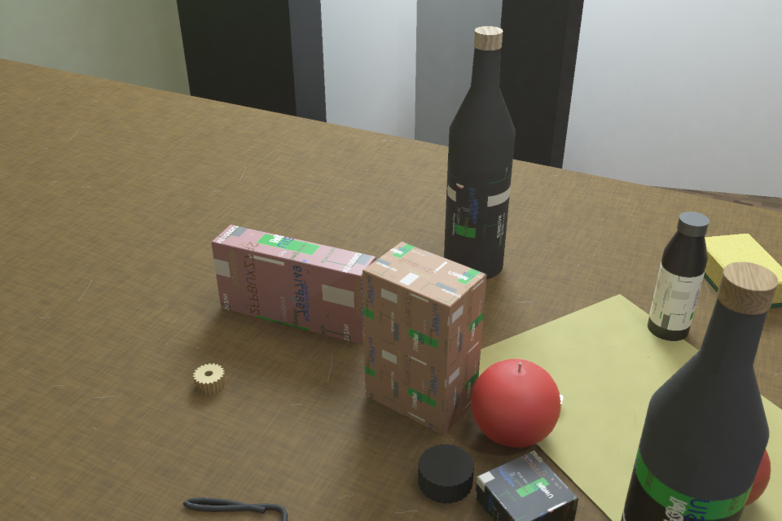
If I drew a straight line from point (295,129) to the cap seen at (445,473), how long would it be?
Answer:
81.2 cm or so.
i need the depth for the bottle seen at (480,164)
Answer:
The depth is 90.6 cm.
Point (523,458) — depth?
Answer:
Close to 71.1 cm.
Estimate the real-world distance between point (435,37) and the gear seen at (209,379).
Answer:
I get 198.7 cm.
distance camera point (389,312)
Answer:
73.9 cm from the camera.
Could you check if the box seen at (422,334) is closer to the camera than 30 cm? Answer yes or no.
Answer:
No
